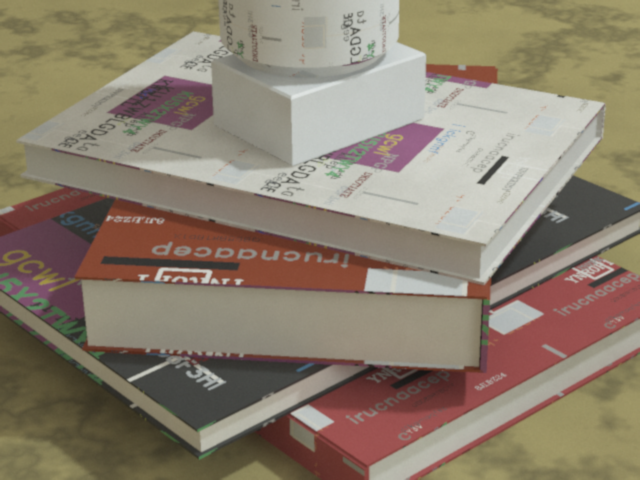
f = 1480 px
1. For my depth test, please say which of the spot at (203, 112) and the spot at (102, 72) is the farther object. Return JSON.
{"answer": "spot at (102, 72)"}
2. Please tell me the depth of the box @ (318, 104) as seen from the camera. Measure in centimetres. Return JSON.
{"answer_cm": 49.1}
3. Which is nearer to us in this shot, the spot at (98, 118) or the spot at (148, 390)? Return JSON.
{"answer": "spot at (148, 390)"}
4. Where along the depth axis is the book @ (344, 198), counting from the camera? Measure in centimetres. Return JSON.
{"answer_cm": 47.3}
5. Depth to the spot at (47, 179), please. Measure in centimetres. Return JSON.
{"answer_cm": 51.9}
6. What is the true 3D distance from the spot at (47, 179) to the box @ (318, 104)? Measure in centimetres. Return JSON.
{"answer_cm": 10.2}
